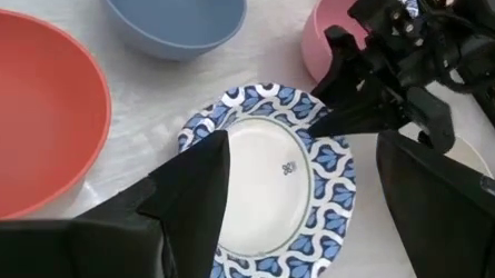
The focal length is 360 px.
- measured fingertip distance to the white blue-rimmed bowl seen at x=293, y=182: 12.1 inches.
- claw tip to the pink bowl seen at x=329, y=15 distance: 17.3 inches.
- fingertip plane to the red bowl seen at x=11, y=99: 7.3 inches.
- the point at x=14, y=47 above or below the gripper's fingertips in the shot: Above.
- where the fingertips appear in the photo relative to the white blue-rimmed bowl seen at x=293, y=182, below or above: Above.
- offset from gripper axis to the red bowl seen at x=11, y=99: 9.2 inches left, 2.4 inches down.
